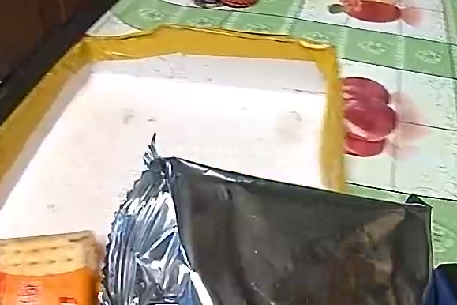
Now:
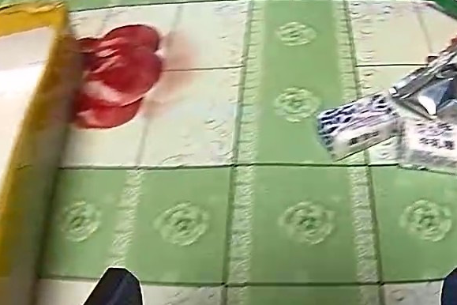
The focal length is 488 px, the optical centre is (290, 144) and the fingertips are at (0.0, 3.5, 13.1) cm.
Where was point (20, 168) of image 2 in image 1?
[340, 175]
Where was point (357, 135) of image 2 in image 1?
out of view
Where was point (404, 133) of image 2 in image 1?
out of view
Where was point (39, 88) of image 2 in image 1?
[331, 114]
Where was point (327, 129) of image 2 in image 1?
out of view
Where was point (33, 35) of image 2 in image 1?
[300, 66]
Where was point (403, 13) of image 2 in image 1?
out of view
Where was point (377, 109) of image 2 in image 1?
out of view
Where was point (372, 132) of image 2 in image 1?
out of view
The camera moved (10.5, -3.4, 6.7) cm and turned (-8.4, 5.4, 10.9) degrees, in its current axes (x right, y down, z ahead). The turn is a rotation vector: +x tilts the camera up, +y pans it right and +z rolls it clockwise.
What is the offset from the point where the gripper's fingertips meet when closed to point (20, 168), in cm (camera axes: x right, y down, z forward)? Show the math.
Match in image 1: (340, 175)
Lens distortion: too large to triangulate
Depth by eye ≈ 16.7 cm
Right of the camera ≈ -10.4 cm
Down from the camera ≈ 0.9 cm
Offset = (right, down, depth) - fingertips = (-10.4, 0.9, 16.7) - (0.0, 3.5, 13.1) = (-10.4, -2.6, 3.6) cm
Between the fingers? no
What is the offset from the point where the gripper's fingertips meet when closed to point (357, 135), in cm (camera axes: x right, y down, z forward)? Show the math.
Match in image 1: out of view, so can't triangulate
Depth by eye ≈ 21.6 cm
Right of the camera = (x - centre x) × depth / focal length = (357 - 290) × 21.6 / 488 = 3.0 cm
Down from the camera = (y - centre y) × depth / focal length = (135 - 144) × 21.6 / 488 = -0.4 cm
Offset = (right, down, depth) - fingertips = (3.0, -0.4, 21.6) - (0.0, 3.5, 13.1) = (3.0, -3.9, 8.5) cm
Between the fingers? no
